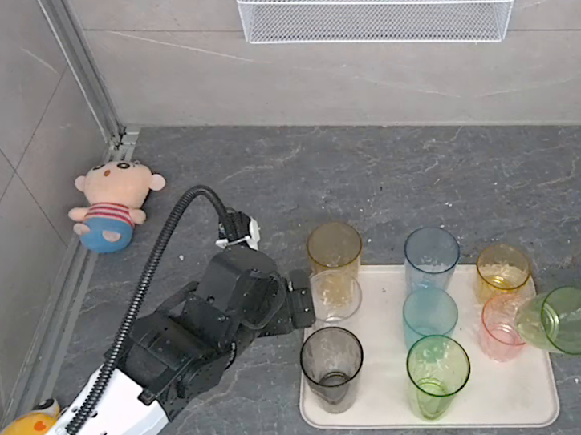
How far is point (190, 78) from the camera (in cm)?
116.9
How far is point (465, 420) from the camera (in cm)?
85.2
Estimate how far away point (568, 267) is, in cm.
102.0
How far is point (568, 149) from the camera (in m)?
1.203
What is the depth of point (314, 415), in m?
0.850
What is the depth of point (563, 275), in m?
1.014
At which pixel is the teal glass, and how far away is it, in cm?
(425, 312), 96.3 cm
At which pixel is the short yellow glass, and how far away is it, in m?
(506, 268), 0.956 m
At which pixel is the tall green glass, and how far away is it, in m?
(434, 370), 0.767 m
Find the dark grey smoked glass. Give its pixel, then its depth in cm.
(330, 371), 88.7 cm
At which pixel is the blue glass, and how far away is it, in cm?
(432, 252), 86.5 cm
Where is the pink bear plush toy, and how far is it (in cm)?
(116, 192), 103.8 cm
